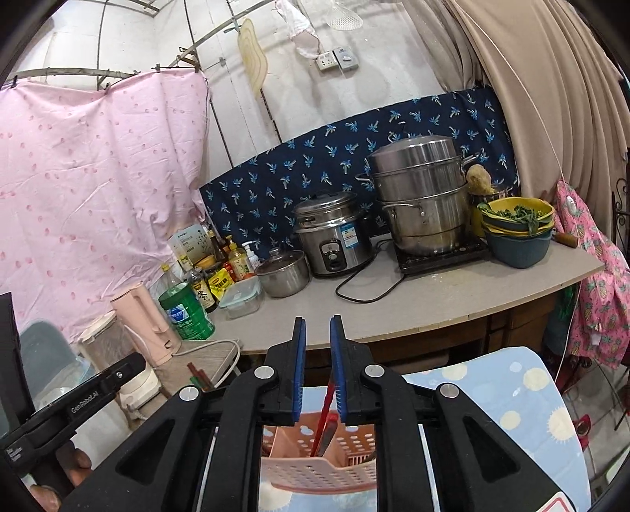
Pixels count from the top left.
### In this image, which is closer: the point at [340, 270] or the point at [267, 252]?
The point at [340, 270].

### In this image, which is closer: the point at [146, 220] or the point at [505, 162]?
The point at [505, 162].

### In this image, which is closer: the point at [215, 168] or the point at [167, 210]?
The point at [167, 210].

